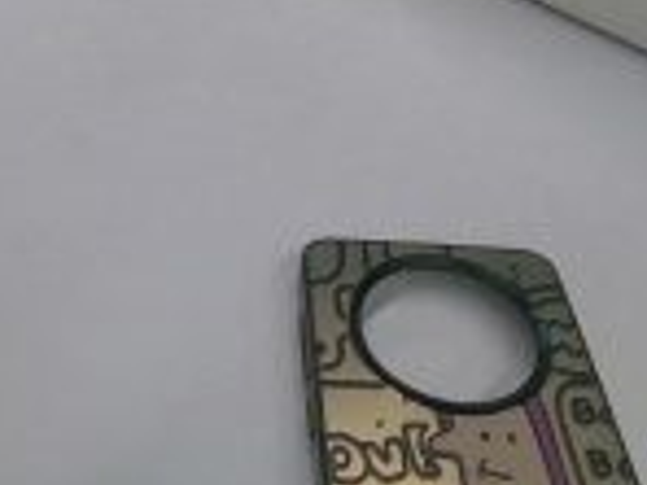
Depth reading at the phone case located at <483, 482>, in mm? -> 243 mm
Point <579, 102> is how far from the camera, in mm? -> 387 mm
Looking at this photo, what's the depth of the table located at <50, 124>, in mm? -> 328 mm
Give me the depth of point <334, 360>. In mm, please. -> 263 mm
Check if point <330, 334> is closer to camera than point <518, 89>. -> yes
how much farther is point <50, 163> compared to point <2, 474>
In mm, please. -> 81 mm
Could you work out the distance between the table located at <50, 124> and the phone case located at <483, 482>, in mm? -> 188 mm
